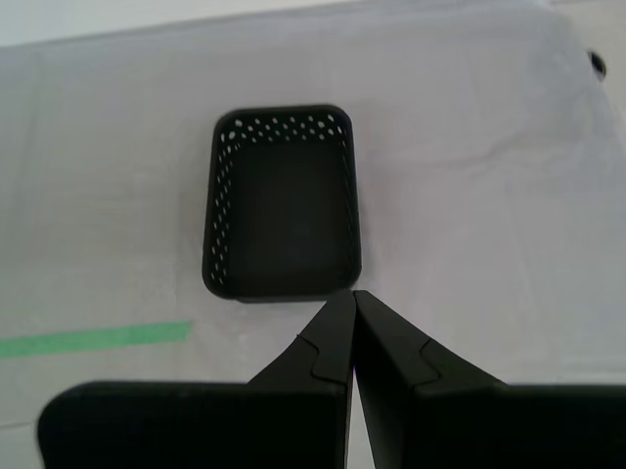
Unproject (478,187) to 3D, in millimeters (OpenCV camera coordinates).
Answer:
(166, -52, 395)

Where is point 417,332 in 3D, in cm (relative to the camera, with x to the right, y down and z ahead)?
(2.0, 2.0, 7.8)

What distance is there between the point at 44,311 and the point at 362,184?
345 mm

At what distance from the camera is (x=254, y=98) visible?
447 millimetres

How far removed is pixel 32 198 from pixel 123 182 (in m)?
0.10

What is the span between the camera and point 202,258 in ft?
1.06

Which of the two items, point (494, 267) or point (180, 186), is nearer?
point (494, 267)

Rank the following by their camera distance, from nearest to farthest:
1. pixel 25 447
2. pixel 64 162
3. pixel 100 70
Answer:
pixel 25 447
pixel 64 162
pixel 100 70

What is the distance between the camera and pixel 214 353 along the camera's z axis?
0.35 meters

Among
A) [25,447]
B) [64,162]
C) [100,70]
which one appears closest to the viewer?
[25,447]

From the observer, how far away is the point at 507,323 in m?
0.35

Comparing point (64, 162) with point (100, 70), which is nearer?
point (64, 162)

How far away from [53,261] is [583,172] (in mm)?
561

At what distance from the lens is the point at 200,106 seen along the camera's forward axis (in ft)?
1.47

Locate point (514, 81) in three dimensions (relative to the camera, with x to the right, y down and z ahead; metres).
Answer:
(0.226, -0.180, 0.436)

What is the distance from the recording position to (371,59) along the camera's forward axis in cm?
45.7

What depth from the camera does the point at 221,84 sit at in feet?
1.50

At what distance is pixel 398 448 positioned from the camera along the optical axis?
0.210ft

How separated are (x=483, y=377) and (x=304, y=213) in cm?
33.9

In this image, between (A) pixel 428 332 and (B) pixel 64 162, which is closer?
(A) pixel 428 332

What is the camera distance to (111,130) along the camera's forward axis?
1.447ft

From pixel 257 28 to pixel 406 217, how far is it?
12.26 inches

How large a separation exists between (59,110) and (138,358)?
319 mm
